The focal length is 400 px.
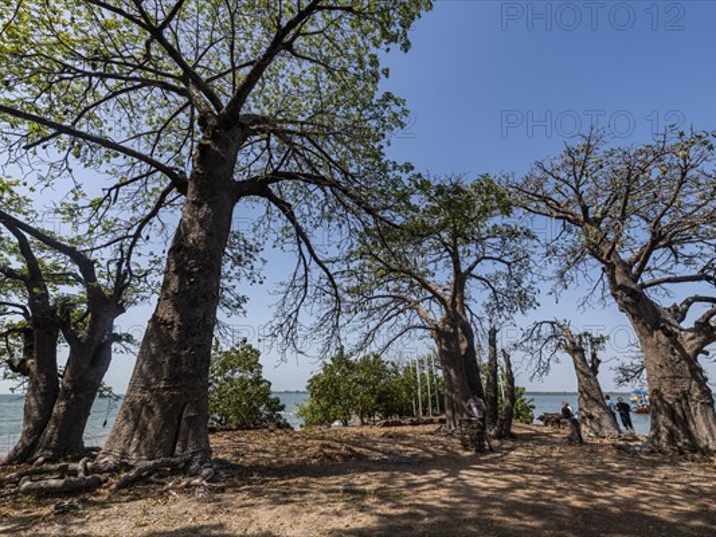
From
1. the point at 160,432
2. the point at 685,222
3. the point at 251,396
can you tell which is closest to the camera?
the point at 160,432

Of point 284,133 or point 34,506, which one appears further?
point 284,133

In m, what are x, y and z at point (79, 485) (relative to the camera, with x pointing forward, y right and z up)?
(5.11, -3.50, -2.73)

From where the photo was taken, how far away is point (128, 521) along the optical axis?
4.10 m

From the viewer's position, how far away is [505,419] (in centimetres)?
1316

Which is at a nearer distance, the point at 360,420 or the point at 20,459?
the point at 20,459

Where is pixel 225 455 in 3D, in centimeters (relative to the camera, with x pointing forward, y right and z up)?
(807, -266, -375)

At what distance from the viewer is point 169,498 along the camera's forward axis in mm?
4825

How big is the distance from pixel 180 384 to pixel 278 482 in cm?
208

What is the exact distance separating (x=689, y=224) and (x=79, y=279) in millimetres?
15433

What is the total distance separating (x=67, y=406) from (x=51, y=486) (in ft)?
13.7

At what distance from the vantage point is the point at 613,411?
16932mm

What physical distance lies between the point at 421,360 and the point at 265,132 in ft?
64.6

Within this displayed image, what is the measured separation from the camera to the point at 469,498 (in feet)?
16.3

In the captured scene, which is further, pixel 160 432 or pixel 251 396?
pixel 251 396

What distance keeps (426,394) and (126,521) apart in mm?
22455

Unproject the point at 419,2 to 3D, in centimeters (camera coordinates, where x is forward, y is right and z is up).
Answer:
(758, 117, 506)

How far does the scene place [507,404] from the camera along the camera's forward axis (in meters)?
13.2

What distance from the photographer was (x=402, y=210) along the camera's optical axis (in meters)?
8.35

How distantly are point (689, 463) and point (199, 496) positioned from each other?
1012cm

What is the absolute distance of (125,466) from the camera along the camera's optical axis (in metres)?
5.59

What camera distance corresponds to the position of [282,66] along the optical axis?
32.7 feet

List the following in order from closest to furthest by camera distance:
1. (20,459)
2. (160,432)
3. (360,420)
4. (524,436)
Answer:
(160,432), (20,459), (524,436), (360,420)
